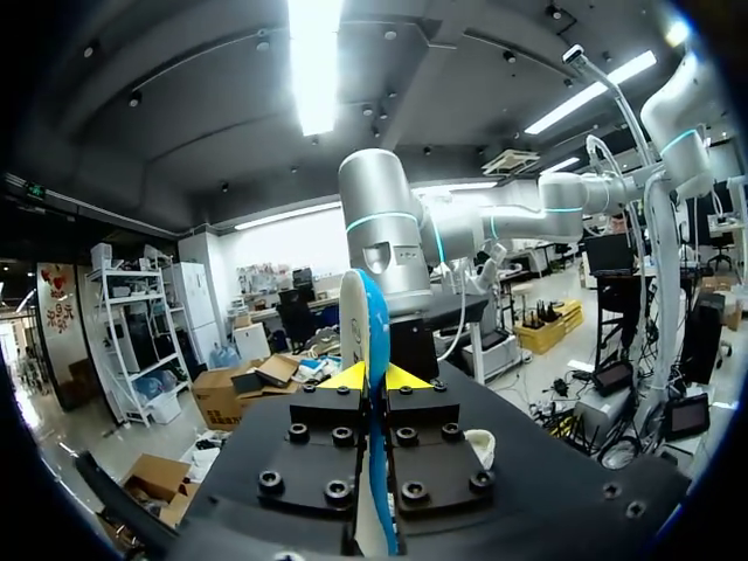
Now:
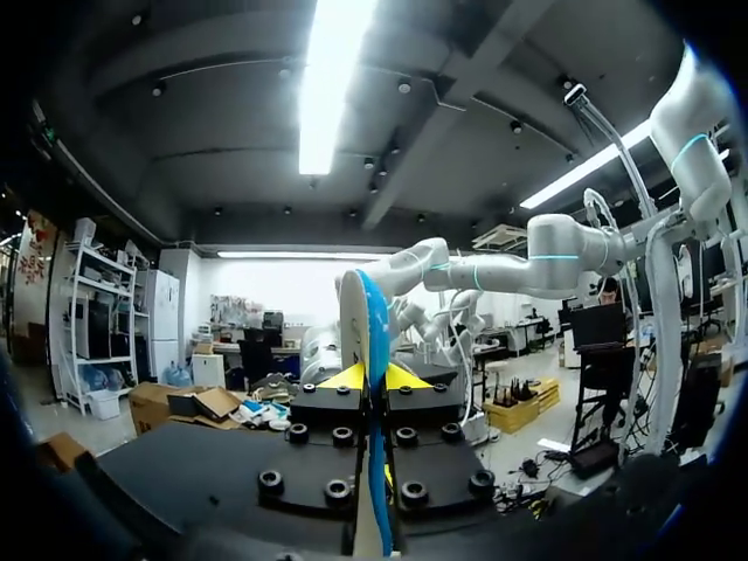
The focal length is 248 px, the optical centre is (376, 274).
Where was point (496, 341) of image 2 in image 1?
[518, 266]
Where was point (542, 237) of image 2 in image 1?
[551, 194]
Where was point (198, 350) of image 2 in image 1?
[237, 324]
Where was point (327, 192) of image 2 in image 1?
[331, 143]
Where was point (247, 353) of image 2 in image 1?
[285, 315]
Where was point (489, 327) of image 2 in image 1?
[510, 250]
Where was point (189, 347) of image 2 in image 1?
[228, 324]
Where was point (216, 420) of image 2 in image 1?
[282, 386]
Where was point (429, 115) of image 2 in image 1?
[421, 57]
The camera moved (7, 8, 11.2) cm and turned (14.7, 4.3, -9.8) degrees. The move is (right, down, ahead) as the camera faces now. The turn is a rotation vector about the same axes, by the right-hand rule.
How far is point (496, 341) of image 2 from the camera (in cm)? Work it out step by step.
Same point in image 1: (518, 266)
Lens distortion: too large to triangulate
Depth ~ 231.7 cm
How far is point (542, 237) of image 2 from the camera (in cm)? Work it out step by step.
Same point in image 1: (551, 194)
Lens distortion: too large to triangulate
Depth ~ 42.2 cm
